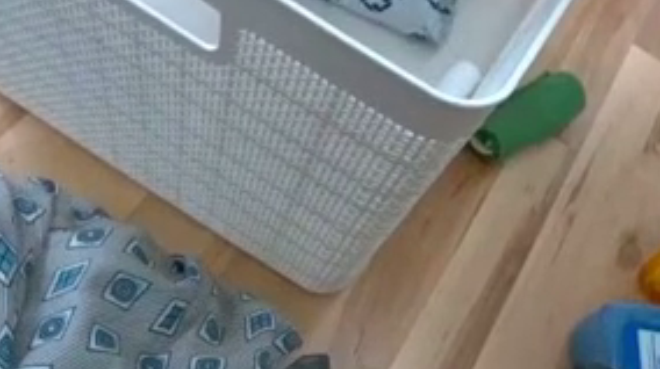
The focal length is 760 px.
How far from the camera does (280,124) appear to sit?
0.327 meters

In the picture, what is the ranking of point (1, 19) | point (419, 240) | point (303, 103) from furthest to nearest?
point (419, 240) > point (1, 19) > point (303, 103)

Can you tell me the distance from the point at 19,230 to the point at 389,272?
0.702 feet

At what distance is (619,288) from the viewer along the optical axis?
50.1cm

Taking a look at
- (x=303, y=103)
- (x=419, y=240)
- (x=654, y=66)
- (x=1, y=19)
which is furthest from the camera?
(x=654, y=66)

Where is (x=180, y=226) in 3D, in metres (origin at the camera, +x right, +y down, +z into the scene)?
(-0.088, 0.026, 0.457)

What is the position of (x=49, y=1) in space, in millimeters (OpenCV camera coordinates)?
(-123, -80, 354)

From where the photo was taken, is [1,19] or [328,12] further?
[328,12]

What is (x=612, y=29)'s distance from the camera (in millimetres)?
643

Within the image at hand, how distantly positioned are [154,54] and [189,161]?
0.077m

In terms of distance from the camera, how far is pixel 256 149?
354mm

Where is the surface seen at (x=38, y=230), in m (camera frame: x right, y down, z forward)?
(-0.137, 0.023, 0.367)

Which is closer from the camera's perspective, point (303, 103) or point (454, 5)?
point (303, 103)

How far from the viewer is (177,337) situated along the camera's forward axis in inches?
14.51

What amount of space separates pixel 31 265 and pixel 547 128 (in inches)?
14.00

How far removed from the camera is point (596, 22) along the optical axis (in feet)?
2.106

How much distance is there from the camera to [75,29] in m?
0.359

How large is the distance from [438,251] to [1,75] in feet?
0.909

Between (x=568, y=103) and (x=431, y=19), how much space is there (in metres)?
0.117

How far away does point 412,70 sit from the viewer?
0.547m

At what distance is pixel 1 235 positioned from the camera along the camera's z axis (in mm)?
343

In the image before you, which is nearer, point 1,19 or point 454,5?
point 1,19

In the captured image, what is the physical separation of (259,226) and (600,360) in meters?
0.217
